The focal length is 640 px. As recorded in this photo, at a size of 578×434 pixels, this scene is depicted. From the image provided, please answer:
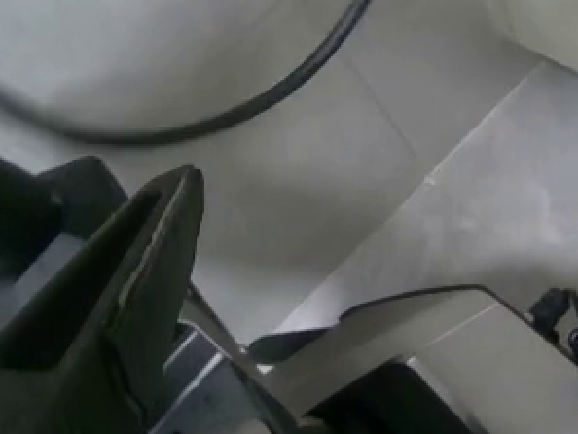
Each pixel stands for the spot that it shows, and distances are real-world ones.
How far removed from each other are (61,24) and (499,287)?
586 mm

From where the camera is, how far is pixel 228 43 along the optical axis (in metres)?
0.73

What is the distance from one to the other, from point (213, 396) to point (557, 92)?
2.115 feet

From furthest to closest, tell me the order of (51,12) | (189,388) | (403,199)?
1. (403,199)
2. (51,12)
3. (189,388)

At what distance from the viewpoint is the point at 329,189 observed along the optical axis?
90.1 centimetres

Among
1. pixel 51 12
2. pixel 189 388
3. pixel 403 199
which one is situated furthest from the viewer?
pixel 403 199

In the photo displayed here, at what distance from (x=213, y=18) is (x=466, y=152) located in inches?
16.40

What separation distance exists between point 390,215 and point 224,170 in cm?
28.3

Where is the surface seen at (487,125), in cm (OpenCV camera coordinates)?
(29.3, -13.6, 90.5)

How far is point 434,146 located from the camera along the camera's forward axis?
3.048ft

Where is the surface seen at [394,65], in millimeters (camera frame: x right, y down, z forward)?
(139, -200, 822)

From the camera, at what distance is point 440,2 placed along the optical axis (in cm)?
80.3

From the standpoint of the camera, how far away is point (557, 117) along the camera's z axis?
825 millimetres

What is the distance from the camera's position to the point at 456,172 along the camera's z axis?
35.96 inches

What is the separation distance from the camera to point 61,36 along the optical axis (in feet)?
2.20

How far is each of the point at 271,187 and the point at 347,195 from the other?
12.1cm

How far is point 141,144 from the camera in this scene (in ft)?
2.49

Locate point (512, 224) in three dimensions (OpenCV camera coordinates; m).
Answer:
(0.300, 0.011, 0.820)

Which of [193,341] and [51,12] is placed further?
[51,12]

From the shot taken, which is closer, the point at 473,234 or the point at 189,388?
the point at 189,388

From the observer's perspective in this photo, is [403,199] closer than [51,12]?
No

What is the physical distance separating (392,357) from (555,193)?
1.054 feet

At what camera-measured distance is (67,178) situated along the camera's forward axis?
0.64 m
